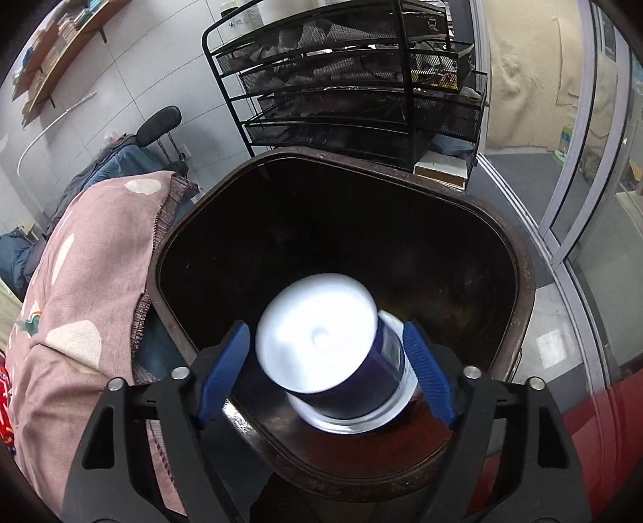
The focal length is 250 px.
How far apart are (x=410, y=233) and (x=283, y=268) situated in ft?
0.66

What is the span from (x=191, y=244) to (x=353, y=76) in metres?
0.35

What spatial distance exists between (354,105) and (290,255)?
30.6 cm

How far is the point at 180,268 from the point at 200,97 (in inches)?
45.18

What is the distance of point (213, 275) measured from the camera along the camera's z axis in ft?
0.89

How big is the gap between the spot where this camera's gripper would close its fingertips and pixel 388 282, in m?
0.19

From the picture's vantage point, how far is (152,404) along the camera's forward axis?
0.184 ft

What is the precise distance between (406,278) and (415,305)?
46 millimetres

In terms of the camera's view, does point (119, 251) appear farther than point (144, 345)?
Yes

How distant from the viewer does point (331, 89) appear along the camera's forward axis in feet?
1.21

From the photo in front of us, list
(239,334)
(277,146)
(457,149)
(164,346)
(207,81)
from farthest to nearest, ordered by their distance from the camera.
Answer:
(207,81) > (277,146) > (457,149) > (164,346) > (239,334)

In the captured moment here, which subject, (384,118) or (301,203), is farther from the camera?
(384,118)

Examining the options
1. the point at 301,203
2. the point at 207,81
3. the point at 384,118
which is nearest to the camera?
the point at 301,203

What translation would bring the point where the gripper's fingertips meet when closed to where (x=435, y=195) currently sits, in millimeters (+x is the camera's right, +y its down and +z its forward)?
(80, -84, 39)

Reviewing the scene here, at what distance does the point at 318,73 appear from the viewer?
35.6cm

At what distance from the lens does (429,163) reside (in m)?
0.38

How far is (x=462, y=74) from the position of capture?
0.835ft

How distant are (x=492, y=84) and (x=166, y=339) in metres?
1.53

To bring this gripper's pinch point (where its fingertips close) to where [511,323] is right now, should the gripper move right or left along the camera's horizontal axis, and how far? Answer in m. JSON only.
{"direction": "right", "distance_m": 0.096}

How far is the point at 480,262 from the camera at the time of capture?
16.3 centimetres

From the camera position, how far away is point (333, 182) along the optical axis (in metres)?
0.23

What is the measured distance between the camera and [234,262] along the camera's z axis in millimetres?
292

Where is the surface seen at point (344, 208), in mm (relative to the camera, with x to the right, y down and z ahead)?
(19, -53, 254)

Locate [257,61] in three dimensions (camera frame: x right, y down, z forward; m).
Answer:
(-0.142, -0.412, 0.378)

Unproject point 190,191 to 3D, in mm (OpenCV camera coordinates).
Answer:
(-285, -144, 450)

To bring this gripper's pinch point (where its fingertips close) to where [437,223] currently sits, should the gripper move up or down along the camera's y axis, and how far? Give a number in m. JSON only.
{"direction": "up", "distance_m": 0.066}

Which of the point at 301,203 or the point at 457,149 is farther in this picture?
the point at 457,149
